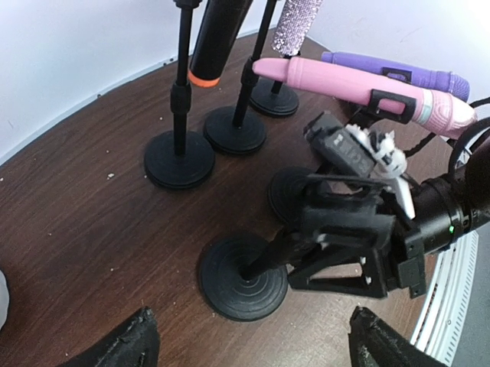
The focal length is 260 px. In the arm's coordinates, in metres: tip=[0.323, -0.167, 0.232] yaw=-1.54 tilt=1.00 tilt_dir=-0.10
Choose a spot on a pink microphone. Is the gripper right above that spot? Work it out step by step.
Pink microphone: at (442, 114)
Going straight down, the gripper lands at: (216, 332)
Offset right in the picture ~ 0.174 m
Offset up in the picture ~ 0.158 m
Picture right, in the arm's axes = (cos(yaw), sin(yaw)) = (cos(-1.54), sin(-1.54)) = (0.031, -1.000)
Picture up, in the arm's axes = (-sin(yaw), cos(yaw)) = (1.000, 0.031)
Move = offset right * picture right + offset up * picture up = 0.174 * (0.031, -1.000) + 0.158 * (1.000, 0.031) = (0.163, -0.169) m
Goal = tip + move = (0.323, -0.167) + (0.163, -0.169) = (0.486, -0.336) m
Distance to move = sqrt(0.163**2 + (-0.169)**2) = 0.235 m
Lined up (within 0.02 m)? 0.235 >= 0.02, so no
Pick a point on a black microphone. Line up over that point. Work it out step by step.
Black microphone: at (223, 18)
Going straight down, the gripper lands at: (216, 332)
Offset right in the picture ~ -0.032 m (as if seen from straight overhead; perspective puts the point's pixel right of the landing spot)
Offset up in the picture ~ 0.204 m
Picture right, in the arm's axes = (cos(yaw), sin(yaw)) = (cos(-1.54), sin(-1.54)) = (0.031, -1.000)
Picture up, in the arm's axes = (-sin(yaw), cos(yaw)) = (1.000, 0.031)
Move = offset right * picture right + offset up * picture up = -0.032 * (0.031, -1.000) + 0.204 * (1.000, 0.031) = (0.203, 0.038) m
Goal = tip + move = (0.323, -0.167) + (0.203, 0.038) = (0.526, -0.129) m
Distance to move = sqrt(0.203**2 + 0.038**2) = 0.207 m
Lined up already (within 0.02 m)? 0.207 >= 0.02, so no
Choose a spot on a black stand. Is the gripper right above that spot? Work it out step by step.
Black stand: at (179, 156)
Going straight down, the gripper lands at: (216, 332)
Offset right in the picture ~ -0.074 m
Offset up in the picture ~ 0.235 m
Picture right, in the arm's axes = (cos(yaw), sin(yaw)) = (cos(-1.54), sin(-1.54)) = (0.031, -1.000)
Picture up, in the arm's axes = (-sin(yaw), cos(yaw)) = (1.000, 0.031)
Move = offset right * picture right + offset up * picture up = -0.074 * (0.031, -1.000) + 0.235 * (1.000, 0.031) = (0.233, 0.081) m
Goal = tip + move = (0.323, -0.167) + (0.233, 0.081) = (0.556, -0.086) m
Distance to move = sqrt(0.233**2 + 0.081**2) = 0.247 m
Lined up (within 0.02 m)? 0.247 >= 0.02, so no
